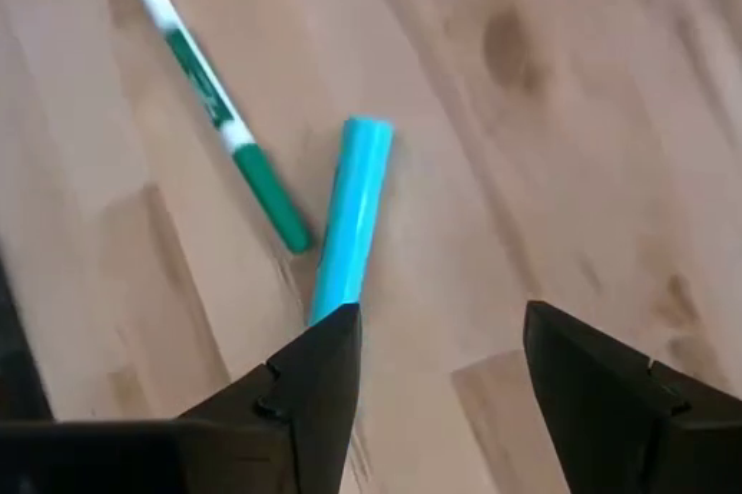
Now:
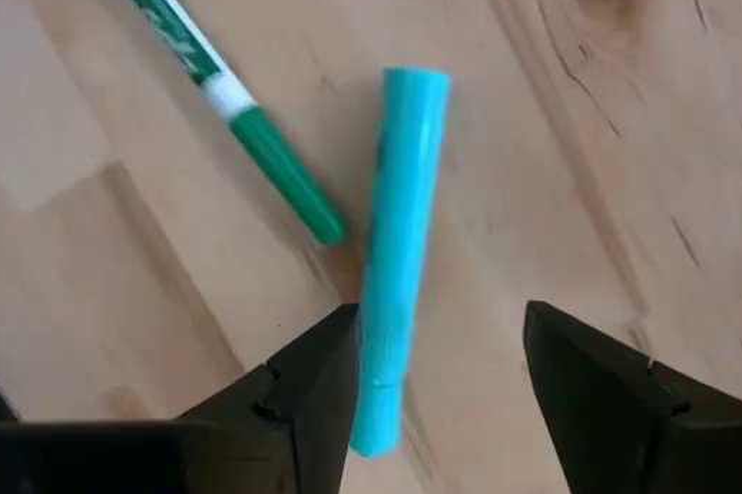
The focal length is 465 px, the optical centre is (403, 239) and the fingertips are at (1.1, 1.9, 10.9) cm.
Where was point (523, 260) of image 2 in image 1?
[452, 281]
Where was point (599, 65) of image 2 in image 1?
[511, 126]
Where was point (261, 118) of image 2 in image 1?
[256, 152]
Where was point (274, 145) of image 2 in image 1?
[263, 171]
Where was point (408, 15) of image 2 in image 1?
[371, 83]
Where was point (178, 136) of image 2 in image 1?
[198, 165]
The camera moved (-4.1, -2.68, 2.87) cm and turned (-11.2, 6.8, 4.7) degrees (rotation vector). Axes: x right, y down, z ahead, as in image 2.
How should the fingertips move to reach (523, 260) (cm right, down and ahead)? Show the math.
In image 1: (452, 281)
Lens distortion: small
Without the rotation = (452, 281) rotated by (11.2, -6.8, -4.7) degrees = (396, 188)
Parallax in x = 396 − 523 = -127 px
Pixels from centre = 396 − 403 = -7 px
Depth = (focal length × move right − pixels from centre × move ahead) ÷ parallax = (465 × (-4.1) − (-7) × 2.87) ÷ (-127) = (-1906.5 − (-20.09)) ÷ (-127) = -1886.41 ÷ (-127) = 14.9 cm
Right of the camera = (x − centre x) × depth ÷ focal length = (523 − 403) × 14.9 ÷ 465 = 3.8 cm
Down from the camera = (y − centre y) × depth ÷ focal length = (260 − 239) × 14.9 ÷ 465 = 0.7 cm
From the fingertips = (right, down, depth) − fingertips = (3.8, 0.7, 14.9) − (1.1, 1.9, 10.9) = (2.7, -1.2, 4.0) cm
Between the fingers? no
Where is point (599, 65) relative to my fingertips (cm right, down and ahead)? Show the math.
In image 1: (511, 126)
Lens distortion: small
Without the rotation = (511, 126) rotated by (11.2, -6.8, -4.7) degrees = (446, 20)
Parallax in x = 446 − 599 = -153 px
Pixels from centre = 446 − 403 = 43 px
Depth = (focal length × move right − pixels from centre × move ahead) ÷ parallax = (465 × (-4.1) − 43 × 2.87) ÷ (-153) = (-1906.5 − 123.41) ÷ (-153) = -2029.91 ÷ (-153) = 13.3 cm
Right of the camera = (x − centre x) × depth ÷ focal length = (599 − 403) × 13.3 ÷ 465 = 5.6 cm
Down from the camera = (y − centre y) × depth ÷ focal length = (65 − 239) × 13.3 ÷ 465 = -5.0 cm
From the fingertips = (right, down, depth) − fingertips = (5.6, -5.0, 13.3) − (1.1, 1.9, 10.9) = (4.5, -6.9, 2.4) cm
Between the fingers? no
